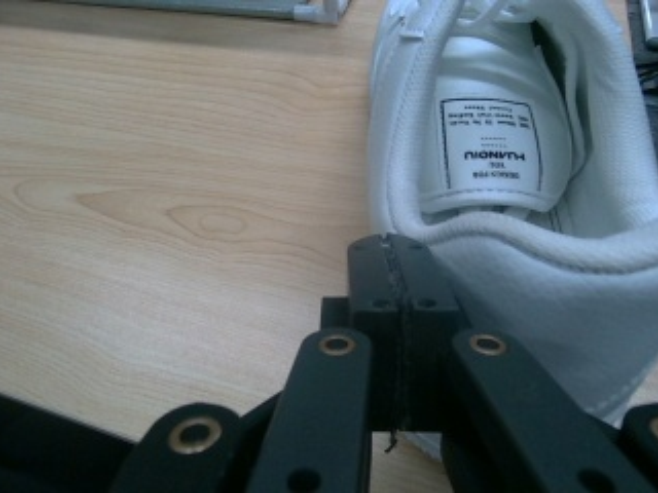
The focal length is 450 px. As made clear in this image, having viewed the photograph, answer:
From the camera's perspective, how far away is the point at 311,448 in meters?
0.052

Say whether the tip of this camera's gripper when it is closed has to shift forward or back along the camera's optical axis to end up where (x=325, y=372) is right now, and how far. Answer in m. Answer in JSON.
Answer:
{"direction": "back", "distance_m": 0.046}

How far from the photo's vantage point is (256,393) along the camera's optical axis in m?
0.177

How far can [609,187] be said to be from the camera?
132 mm

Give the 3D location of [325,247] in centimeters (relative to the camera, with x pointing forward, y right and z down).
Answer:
(21.4, -0.1, 0.0)

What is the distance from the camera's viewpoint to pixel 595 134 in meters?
0.150

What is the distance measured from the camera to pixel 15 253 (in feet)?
0.762

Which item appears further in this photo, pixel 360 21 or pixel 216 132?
pixel 360 21

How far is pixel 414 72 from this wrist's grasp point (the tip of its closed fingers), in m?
0.074

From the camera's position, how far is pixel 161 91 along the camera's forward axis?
306 millimetres

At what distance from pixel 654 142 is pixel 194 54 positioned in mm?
1166

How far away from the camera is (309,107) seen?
27.9 cm

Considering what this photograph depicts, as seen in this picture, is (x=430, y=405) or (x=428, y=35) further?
(x=428, y=35)

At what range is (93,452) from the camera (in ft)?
0.552

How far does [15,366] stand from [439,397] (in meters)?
0.194

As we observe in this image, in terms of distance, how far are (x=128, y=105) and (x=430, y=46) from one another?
226 millimetres

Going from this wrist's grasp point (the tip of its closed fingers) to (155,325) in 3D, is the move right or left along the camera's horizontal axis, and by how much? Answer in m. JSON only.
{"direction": "left", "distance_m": 0.089}

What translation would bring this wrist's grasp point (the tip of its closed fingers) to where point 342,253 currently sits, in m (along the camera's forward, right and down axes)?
(0.099, -0.007, -0.003)

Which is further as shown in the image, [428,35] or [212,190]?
[212,190]

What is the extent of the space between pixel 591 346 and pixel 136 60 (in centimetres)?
34.8

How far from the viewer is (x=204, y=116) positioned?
285mm

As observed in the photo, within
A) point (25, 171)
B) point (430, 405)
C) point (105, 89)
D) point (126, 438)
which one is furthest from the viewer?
point (105, 89)

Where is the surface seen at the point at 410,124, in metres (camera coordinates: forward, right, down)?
(0.145, 0.027, -0.040)

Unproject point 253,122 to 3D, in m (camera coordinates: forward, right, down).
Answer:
(0.276, -0.046, -0.076)

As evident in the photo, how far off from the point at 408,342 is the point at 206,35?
33.7 cm

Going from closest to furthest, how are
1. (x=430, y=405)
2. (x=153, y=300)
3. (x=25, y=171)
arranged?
(x=430, y=405) < (x=153, y=300) < (x=25, y=171)

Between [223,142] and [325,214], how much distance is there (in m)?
0.086
